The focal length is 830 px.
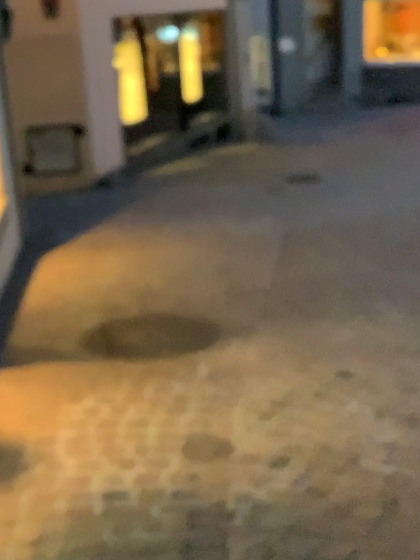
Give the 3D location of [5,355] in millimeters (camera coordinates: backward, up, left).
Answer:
(-4008, -360, 983)

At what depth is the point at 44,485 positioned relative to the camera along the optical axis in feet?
8.98

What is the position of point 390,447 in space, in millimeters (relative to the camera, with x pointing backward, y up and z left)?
(-2783, -543, -589)

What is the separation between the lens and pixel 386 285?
4.65m

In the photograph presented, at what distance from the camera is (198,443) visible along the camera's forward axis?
301 centimetres

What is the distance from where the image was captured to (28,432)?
124 inches

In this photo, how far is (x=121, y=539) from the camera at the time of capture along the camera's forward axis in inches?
95.5

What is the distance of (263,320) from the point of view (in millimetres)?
4333

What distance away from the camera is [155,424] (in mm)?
3190

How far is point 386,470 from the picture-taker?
2637 millimetres

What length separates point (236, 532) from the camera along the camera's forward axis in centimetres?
242
